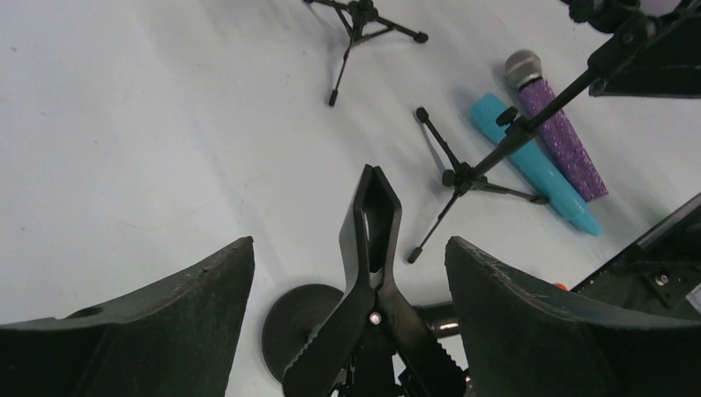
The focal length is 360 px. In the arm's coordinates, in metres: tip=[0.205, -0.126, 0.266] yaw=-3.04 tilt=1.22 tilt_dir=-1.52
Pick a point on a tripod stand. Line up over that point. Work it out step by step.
Tripod stand: pixel (636, 33)
Going straight down, the gripper lands at: (349, 244)
Error right in the picture ≈ 0.180 m
Error up in the picture ≈ 0.137 m
Picture right, in the arm's axes = (cos(yaw), sin(yaw)) = (cos(-3.04), sin(-3.04)) = (-0.995, -0.101)
Picture up, in the arm's axes = (-sin(yaw), cos(yaw)) = (0.101, -0.995)
Move = error right * picture right + error up * picture up = 0.180 * (-0.995, -0.101) + 0.137 * (0.101, -0.995) = (-0.165, -0.154) m
New position = tip + move = (0.205, -0.126) + (-0.165, -0.154) = (0.040, -0.280) m
Distance to move = sqrt((-0.165)^2 + (-0.154)^2) = 0.226 m
Lined up already (within 0.02 m)? 0.226 >= 0.02, so no
